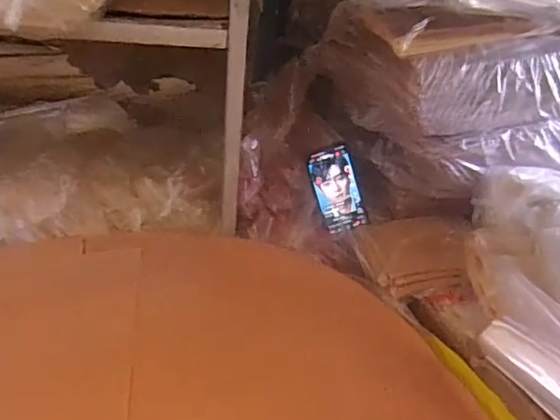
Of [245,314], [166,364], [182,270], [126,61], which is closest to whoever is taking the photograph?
[166,364]

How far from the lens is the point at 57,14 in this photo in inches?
24.61

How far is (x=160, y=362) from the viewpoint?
2.033ft

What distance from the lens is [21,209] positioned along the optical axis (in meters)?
0.806

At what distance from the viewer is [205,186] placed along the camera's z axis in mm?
925

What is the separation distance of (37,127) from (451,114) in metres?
0.755

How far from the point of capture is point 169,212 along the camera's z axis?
901 mm

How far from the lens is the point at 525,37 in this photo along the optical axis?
78.3 cm

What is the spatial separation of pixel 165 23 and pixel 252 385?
1.548 feet

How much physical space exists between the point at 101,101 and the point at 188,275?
1.871ft

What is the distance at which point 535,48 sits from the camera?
77.7 cm

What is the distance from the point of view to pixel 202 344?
2.140 feet

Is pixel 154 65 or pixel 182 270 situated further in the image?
pixel 154 65

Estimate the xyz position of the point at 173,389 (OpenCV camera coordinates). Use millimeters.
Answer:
(-120, 203, 595)

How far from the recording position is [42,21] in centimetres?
61.6

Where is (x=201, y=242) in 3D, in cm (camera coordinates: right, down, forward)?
(-12.4, 5.2, 83.7)

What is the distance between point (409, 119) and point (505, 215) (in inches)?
8.10

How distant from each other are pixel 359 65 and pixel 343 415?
55.2cm

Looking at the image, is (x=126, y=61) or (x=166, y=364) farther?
(x=126, y=61)

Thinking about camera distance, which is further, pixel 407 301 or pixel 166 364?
pixel 407 301

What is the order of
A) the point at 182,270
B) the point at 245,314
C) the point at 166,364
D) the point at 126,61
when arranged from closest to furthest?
the point at 166,364 → the point at 245,314 → the point at 182,270 → the point at 126,61

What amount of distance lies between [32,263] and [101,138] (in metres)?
0.311

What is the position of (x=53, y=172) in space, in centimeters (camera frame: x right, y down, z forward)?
(-35.7, -5.9, 83.4)
